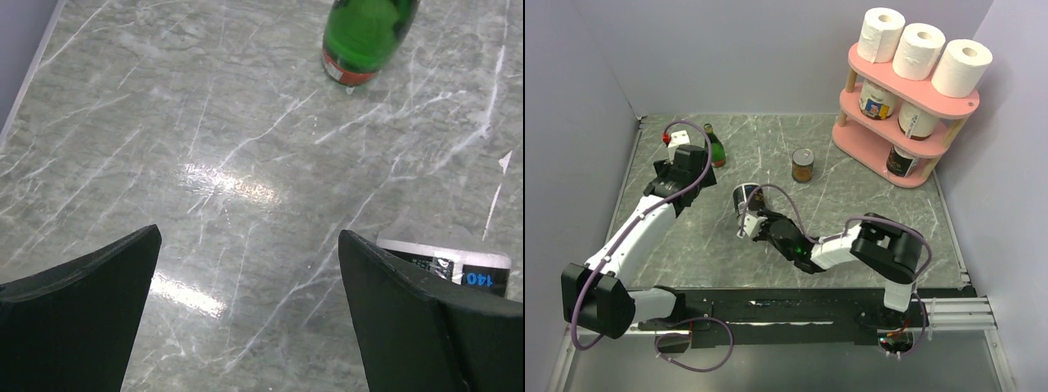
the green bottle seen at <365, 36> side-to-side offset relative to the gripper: right 3.5 inches
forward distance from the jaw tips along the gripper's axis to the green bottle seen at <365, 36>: 7.1 inches
